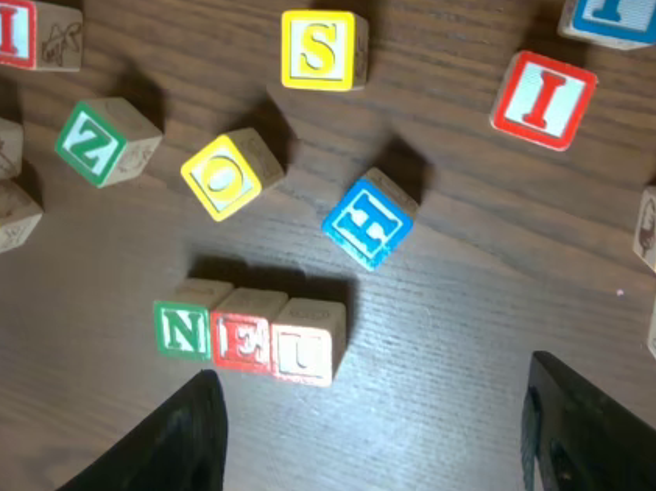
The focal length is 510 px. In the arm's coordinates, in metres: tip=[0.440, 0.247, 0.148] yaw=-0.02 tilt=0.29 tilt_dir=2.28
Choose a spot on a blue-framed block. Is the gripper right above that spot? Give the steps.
Blue-framed block: at (368, 226)
Spot straight below the gripper: (426, 225)
Error right in the image ≈ -0.022 m
Error up in the image ≈ 0.006 m
Image right, in the arm's axes = (cos(yaw), sin(yaw)) = (cos(-0.02), sin(-0.02)) = (1.000, -0.020)
Image up, in the arm's axes = (-sin(yaw), cos(yaw)) = (0.020, 1.000)
Move = error right * image right + error up * image up = -0.022 * (1.000, -0.020) + 0.006 * (0.020, 1.000) = (-0.022, 0.006) m
Target = tip + move = (0.440, 0.247) + (-0.022, 0.006) = (0.418, 0.253) m
Length of the move = sqrt((-0.022)^2 + 0.006^2) = 0.023 m
Lined up (within 0.02 m)? 0.023 >= 0.02, so no
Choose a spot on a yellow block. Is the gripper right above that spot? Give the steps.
Yellow block: at (320, 31)
Spot straight below the gripper: (426, 225)
Error right in the image ≈ -0.042 m
Error up in the image ≈ 0.084 m
Image right, in the arm's axes = (cos(yaw), sin(yaw)) = (cos(-0.02), sin(-0.02)) = (1.000, -0.020)
Image up, in the arm's axes = (-sin(yaw), cos(yaw)) = (0.020, 1.000)
Move = error right * image right + error up * image up = -0.042 * (1.000, -0.020) + 0.084 * (0.020, 1.000) = (-0.040, 0.085) m
Target = tip + move = (0.440, 0.247) + (-0.040, 0.085) = (0.400, 0.332) m
Length of the move = sqrt((-0.040)^2 + 0.085^2) = 0.094 m
Lined up (within 0.02 m)? 0.094 >= 0.02, so no
